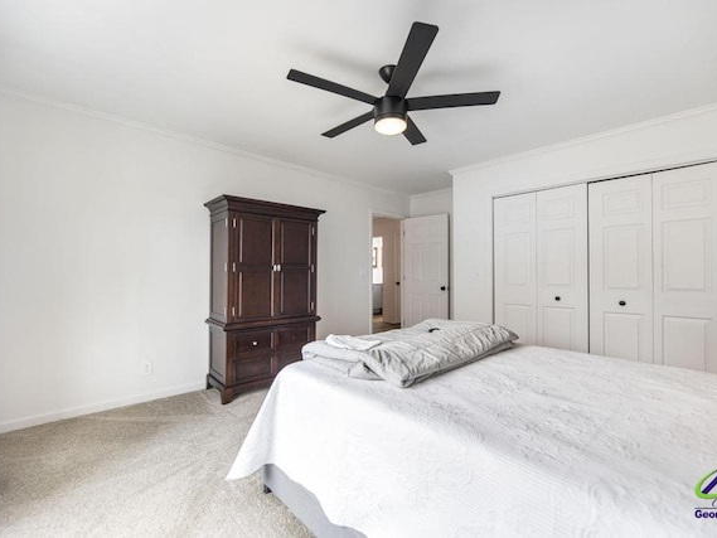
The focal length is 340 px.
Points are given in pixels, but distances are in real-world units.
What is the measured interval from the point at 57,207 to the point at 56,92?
82 centimetres

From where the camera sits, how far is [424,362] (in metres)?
1.49

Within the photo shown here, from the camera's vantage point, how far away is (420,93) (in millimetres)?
2371

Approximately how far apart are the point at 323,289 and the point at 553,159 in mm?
2930

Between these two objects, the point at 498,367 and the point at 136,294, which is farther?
the point at 136,294

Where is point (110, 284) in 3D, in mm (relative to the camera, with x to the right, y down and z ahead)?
(-2051, 126, 2854)

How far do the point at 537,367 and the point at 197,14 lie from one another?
97.4 inches

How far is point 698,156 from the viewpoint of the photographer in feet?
8.50

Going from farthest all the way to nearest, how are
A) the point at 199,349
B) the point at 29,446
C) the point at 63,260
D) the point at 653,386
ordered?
the point at 199,349
the point at 63,260
the point at 29,446
the point at 653,386

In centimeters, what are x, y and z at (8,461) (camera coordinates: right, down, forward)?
(-208, 115, 206)

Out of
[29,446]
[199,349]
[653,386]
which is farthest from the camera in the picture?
[199,349]

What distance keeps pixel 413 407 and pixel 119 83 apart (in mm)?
2793

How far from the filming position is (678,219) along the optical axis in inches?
107

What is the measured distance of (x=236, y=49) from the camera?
1.97 meters

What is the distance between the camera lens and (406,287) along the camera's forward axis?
523 centimetres

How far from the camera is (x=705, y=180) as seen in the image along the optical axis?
2609 millimetres

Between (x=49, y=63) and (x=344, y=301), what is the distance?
3383 millimetres

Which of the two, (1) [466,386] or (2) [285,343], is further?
(2) [285,343]

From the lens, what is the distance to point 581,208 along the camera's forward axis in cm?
321

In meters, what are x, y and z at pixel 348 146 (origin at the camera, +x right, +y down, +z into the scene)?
(-0.09, -1.23, 3.39)

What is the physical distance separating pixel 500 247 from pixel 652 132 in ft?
5.26

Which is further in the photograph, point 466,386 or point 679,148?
point 679,148

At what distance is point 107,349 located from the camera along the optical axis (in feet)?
9.29
